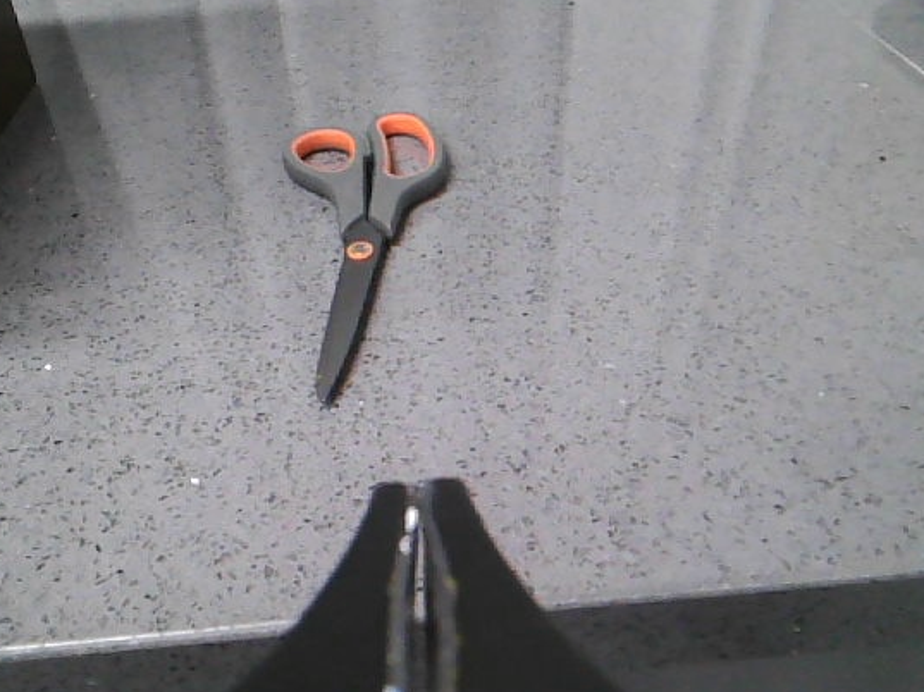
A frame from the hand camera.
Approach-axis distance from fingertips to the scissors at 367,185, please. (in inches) About 11 in
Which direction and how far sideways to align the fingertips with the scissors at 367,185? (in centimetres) 2 cm left
